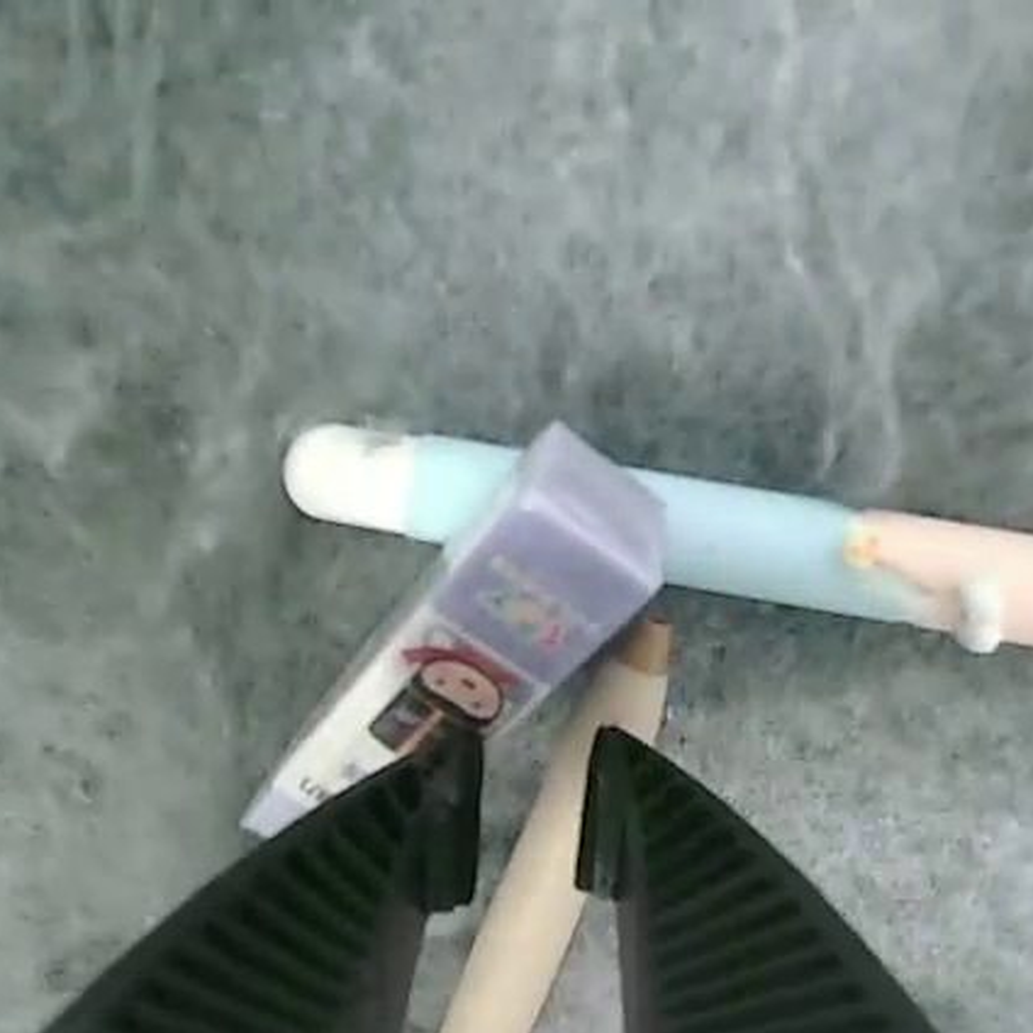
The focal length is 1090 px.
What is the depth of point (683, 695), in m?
0.140
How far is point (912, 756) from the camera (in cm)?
13.7
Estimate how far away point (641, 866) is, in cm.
11.0
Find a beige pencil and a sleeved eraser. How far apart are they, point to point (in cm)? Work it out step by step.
Beige pencil: pixel (544, 905), depth ≈ 14.4 cm
Sleeved eraser: pixel (486, 612), depth ≈ 12.5 cm
Offset across the image ≈ 3.9 cm
Depth offset = 14.4 - 12.5 = 1.9 cm
Straight-line distance = √(offset across the image² + depth offset²) = √(3.9² + 1.9²) = 4.3 cm
